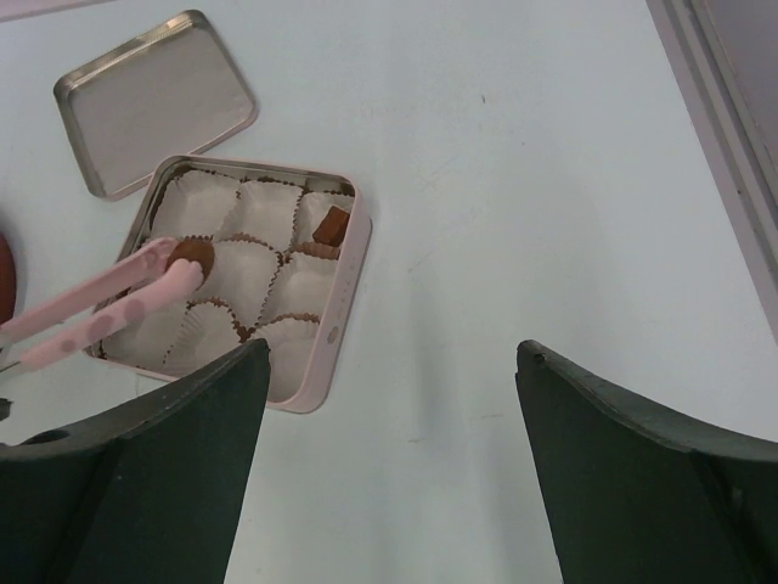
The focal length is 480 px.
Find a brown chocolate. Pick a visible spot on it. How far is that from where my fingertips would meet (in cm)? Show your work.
Where the fingertips would meet: at (390, 349), depth ≈ 14.9 cm
Brown chocolate: at (331, 231), depth ≈ 38.4 cm
Ahead = object depth − fingertip depth = 38.4 − 14.9 = 23.5 cm
Right of the fingertips ≈ -5.0 cm
Down from the fingertips ≈ -6.8 cm
Total distance = √(ahead² + right² + down²) = √(23.5² + (-5.0)² + (-6.8)²) = 25.0 cm
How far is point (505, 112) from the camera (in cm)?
42.7
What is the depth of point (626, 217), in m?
0.379
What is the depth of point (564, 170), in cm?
40.0
